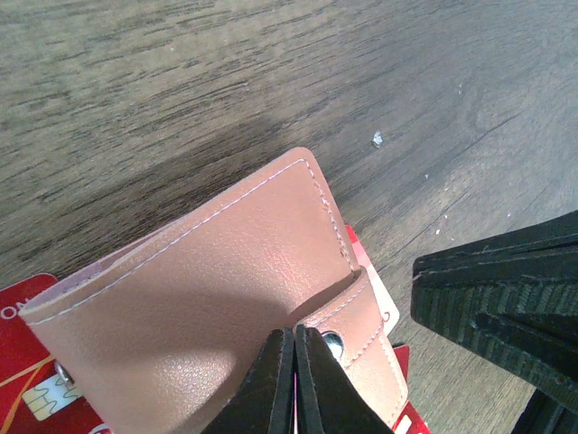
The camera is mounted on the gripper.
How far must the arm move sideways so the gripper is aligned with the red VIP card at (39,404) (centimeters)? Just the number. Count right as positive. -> -5.9
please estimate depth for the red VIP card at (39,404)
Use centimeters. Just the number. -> 8.0
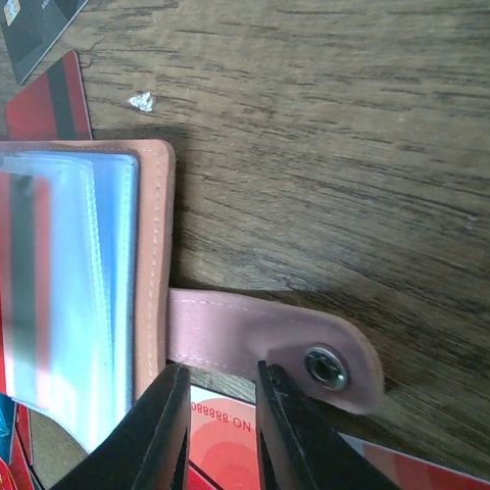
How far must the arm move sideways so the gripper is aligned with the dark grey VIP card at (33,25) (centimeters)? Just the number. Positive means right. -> -7.0
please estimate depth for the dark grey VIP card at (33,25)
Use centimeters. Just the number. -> 14.5
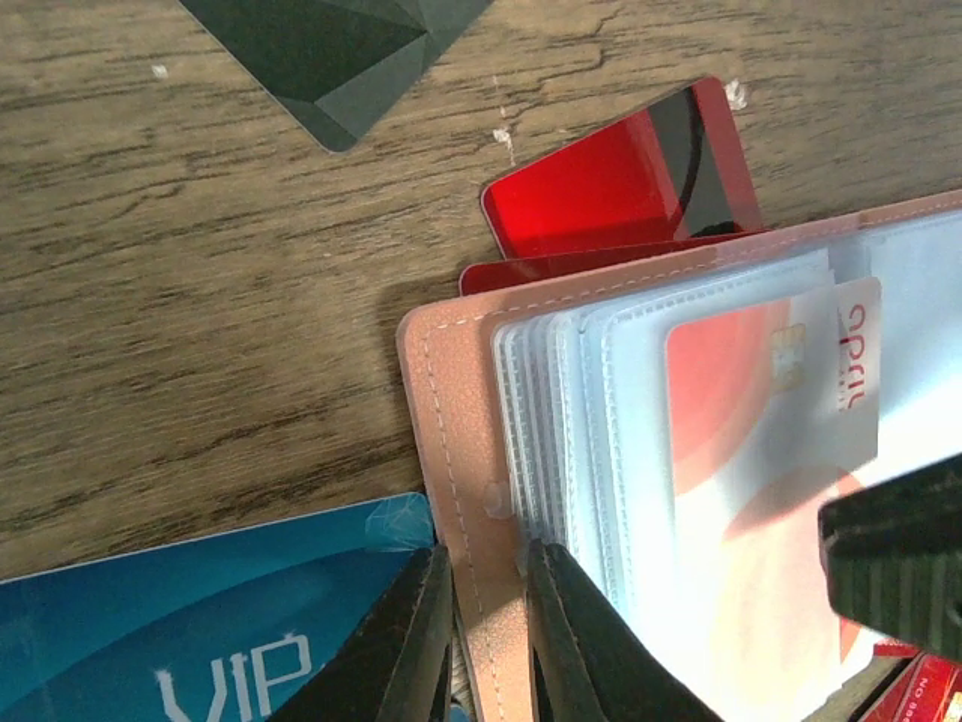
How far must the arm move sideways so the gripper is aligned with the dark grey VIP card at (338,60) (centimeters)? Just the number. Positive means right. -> -2.1
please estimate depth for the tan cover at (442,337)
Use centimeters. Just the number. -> 8.8
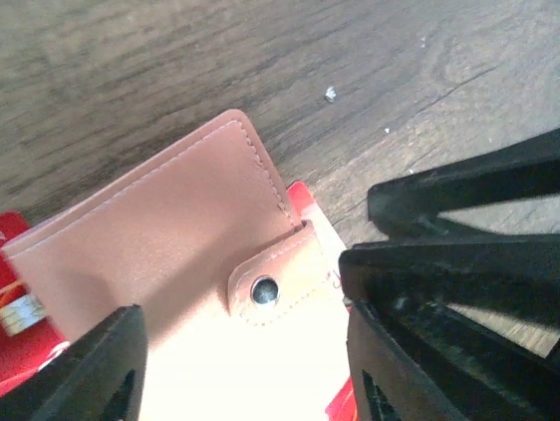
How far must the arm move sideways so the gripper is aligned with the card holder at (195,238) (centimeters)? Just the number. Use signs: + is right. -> -1.6
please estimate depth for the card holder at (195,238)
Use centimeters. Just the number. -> 11.8
